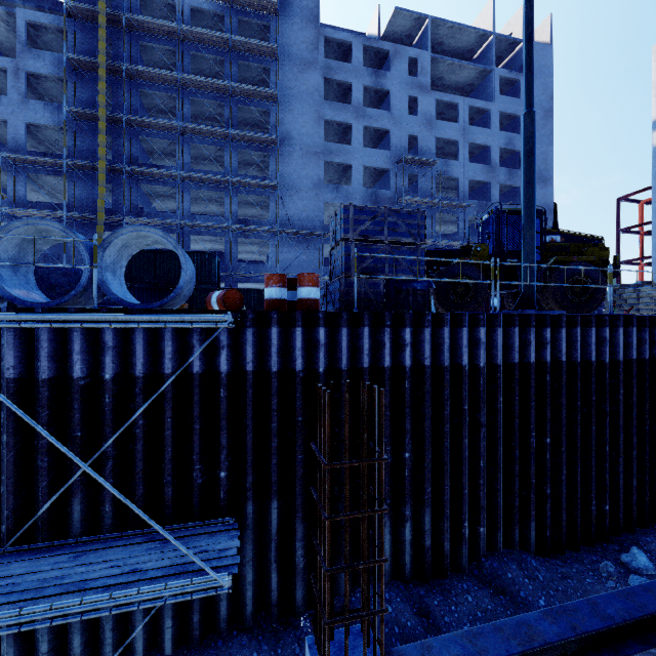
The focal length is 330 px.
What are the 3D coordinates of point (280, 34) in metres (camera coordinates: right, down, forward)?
(-4.43, -27.29, 30.48)

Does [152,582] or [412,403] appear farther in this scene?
[412,403]

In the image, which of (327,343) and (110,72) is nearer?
(327,343)

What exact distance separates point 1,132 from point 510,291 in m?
41.0

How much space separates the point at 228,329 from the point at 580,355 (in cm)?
918

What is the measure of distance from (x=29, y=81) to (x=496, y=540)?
143 feet

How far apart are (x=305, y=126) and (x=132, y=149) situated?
50.1 feet

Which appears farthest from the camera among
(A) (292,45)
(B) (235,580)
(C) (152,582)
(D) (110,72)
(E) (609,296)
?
(A) (292,45)

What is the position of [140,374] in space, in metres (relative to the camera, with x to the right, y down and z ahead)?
(-3.50, 0.87, 6.13)

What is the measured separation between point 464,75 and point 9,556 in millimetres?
49837

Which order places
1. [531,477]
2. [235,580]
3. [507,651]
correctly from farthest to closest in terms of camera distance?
[531,477] → [235,580] → [507,651]

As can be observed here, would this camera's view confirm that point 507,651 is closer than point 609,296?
Yes

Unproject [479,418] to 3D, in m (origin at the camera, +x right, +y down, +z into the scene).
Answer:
(3.67, 2.20, 7.97)

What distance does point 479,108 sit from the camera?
3600 cm

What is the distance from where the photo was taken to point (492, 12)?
36469 mm

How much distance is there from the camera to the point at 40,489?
5.74 meters

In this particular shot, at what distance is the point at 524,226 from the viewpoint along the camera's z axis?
9.33 m

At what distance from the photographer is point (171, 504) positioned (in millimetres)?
6266

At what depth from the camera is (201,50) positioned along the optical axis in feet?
94.4

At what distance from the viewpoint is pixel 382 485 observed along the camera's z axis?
2.62 m

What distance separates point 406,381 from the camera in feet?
24.5

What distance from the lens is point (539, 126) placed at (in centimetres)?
3778

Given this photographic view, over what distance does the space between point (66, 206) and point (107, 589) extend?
31029 millimetres
